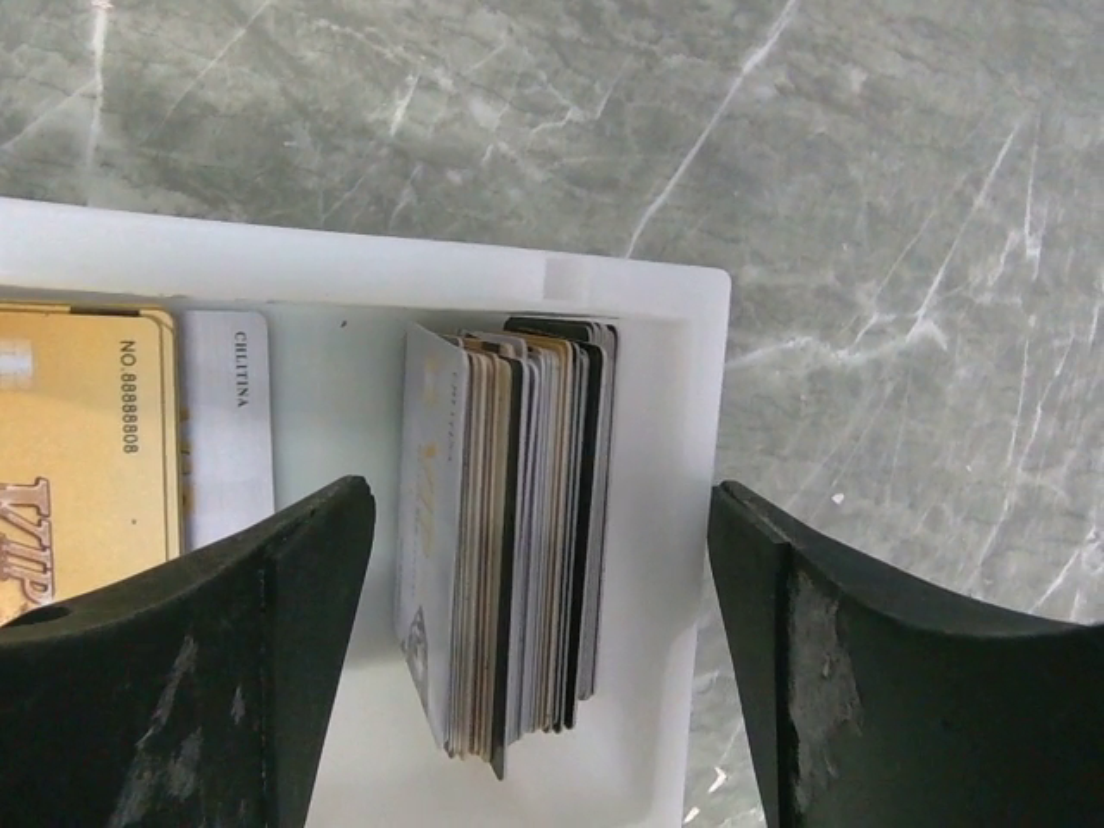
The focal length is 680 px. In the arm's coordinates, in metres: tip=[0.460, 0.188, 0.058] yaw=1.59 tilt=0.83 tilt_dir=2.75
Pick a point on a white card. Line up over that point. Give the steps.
White card: pixel (223, 423)
Spot straight below the gripper: (550, 485)
Gap right in the image ~ -0.067 m
Gap up in the image ~ 0.011 m
Image right, in the arm's axes = (cos(yaw), sin(yaw)) = (cos(1.59), sin(1.59)) = (-0.019, 1.000)
Image up, in the arm's axes = (-sin(yaw), cos(yaw)) = (-1.000, -0.019)
Move = gap right * image right + gap up * image up = -0.067 * (-0.019, 1.000) + 0.011 * (-1.000, -0.019) = (-0.010, -0.067) m
New position = tip + move = (0.460, 0.188) + (-0.010, -0.067) = (0.450, 0.121) m
Length of the move = sqrt((-0.010)**2 + (-0.067)**2) = 0.068 m
Lined up already (within 0.02 m)? 0.068 >= 0.02, so no
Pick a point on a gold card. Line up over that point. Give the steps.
Gold card: pixel (68, 449)
Spot straight below the gripper: (550, 485)
Gap right in the image ~ -0.097 m
Gap up in the image ~ 0.010 m
Image right, in the arm's axes = (cos(yaw), sin(yaw)) = (cos(1.59), sin(1.59)) = (-0.019, 1.000)
Image up, in the arm's axes = (-sin(yaw), cos(yaw)) = (-1.000, -0.019)
Move = gap right * image right + gap up * image up = -0.097 * (-0.019, 1.000) + 0.010 * (-1.000, -0.019) = (-0.008, -0.097) m
New position = tip + move = (0.460, 0.188) + (-0.008, -0.097) = (0.452, 0.091) m
Length of the move = sqrt((-0.008)**2 + (-0.097)**2) = 0.097 m
Lined up already (within 0.02 m)? 0.097 >= 0.02, so no
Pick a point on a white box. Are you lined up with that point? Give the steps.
White box: pixel (673, 432)
Spot straight below the gripper: (550, 485)
Gap right in the image ~ 0.016 m
Gap up in the image ~ 0.015 m
Image right, in the arm's axes = (cos(yaw), sin(yaw)) = (cos(1.59), sin(1.59)) = (-0.019, 1.000)
Image up, in the arm's axes = (-sin(yaw), cos(yaw)) = (-1.000, -0.019)
Move = gap right * image right + gap up * image up = 0.016 * (-0.019, 1.000) + 0.015 * (-1.000, -0.019) = (-0.015, 0.016) m
New position = tip + move = (0.460, 0.188) + (-0.015, 0.016) = (0.445, 0.204) m
Length of the move = sqrt((-0.015)**2 + 0.016**2) = 0.022 m
Lined up (within 0.02 m)? 0.022 >= 0.02, so no
